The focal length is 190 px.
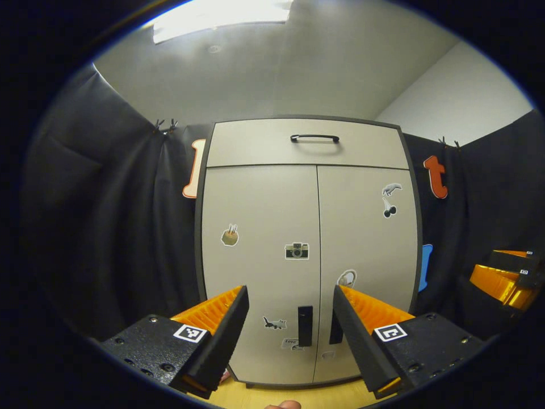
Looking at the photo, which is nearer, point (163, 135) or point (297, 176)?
point (297, 176)

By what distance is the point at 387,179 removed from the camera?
1.145ft

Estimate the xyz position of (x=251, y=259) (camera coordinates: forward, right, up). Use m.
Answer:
(0.339, -0.043, -0.121)

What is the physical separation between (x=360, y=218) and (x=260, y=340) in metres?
0.392

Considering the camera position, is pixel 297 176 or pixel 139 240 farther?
pixel 139 240

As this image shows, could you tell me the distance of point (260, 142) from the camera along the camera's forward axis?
0.400 meters

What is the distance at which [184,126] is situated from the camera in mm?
775

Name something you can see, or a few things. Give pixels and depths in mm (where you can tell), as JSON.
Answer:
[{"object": "floor", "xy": [268, 395]}, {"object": "shoe cabinet", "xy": [268, 142], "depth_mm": 399}]

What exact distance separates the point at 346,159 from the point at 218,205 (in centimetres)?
30.1

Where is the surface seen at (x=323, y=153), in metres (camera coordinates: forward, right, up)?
(0.380, 0.111, 0.130)

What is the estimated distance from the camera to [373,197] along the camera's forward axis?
344 millimetres

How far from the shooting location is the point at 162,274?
576 millimetres

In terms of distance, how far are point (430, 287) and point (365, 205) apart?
584 millimetres

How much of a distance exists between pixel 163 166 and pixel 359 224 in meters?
0.794

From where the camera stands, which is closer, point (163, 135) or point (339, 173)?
point (339, 173)

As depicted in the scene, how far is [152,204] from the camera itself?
61.8 centimetres

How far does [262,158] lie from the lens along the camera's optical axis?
38.7cm

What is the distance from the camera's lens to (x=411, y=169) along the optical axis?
0.350 meters
